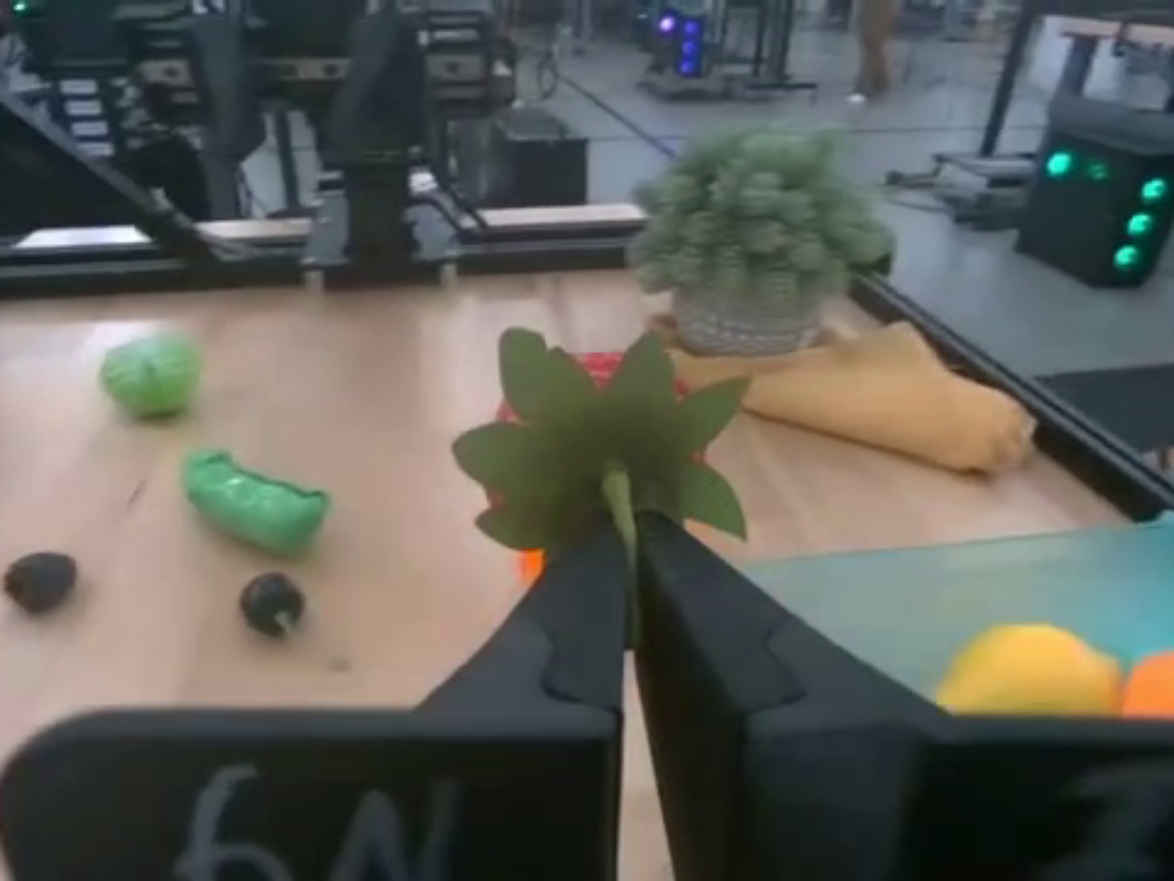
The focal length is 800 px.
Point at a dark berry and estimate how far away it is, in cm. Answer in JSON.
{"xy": [42, 573], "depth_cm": 32.3}
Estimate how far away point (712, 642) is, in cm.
7.1
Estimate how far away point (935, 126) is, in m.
4.312
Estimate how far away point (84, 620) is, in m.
0.324
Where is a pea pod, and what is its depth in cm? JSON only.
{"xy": [260, 510], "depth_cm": 34.6}
